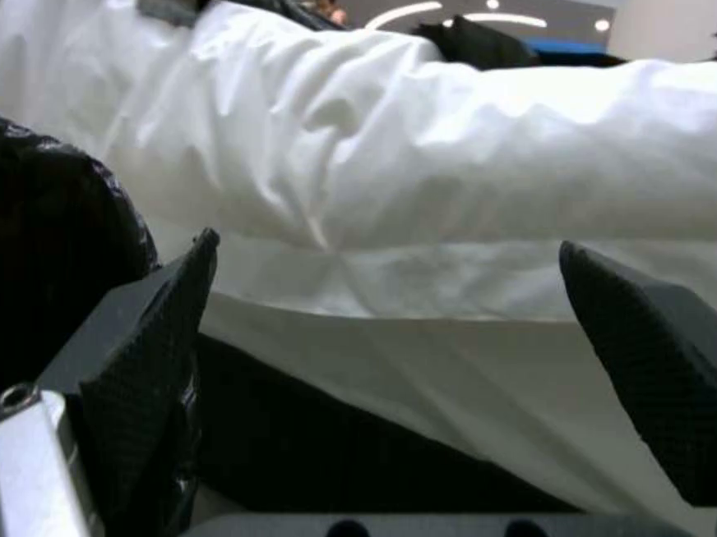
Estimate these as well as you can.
Can you tell how far pixel (300, 63) is from the camera? Answer: Around 328 mm.
distance camera pixel (522, 263) Answer: Around 254 mm.
What depth does the camera see pixel (31, 65) at? Answer: Around 371 mm.
If you measured straight from pixel (522, 263) to pixel (366, 79) with a ruler, what would you get? Answer: Around 158 mm.
How far off is pixel (645, 225) from whoever took this picture? Answer: Around 235 mm.
Is pixel (640, 248) more distant from the camera than 150 mm? True or false? Answer: True.
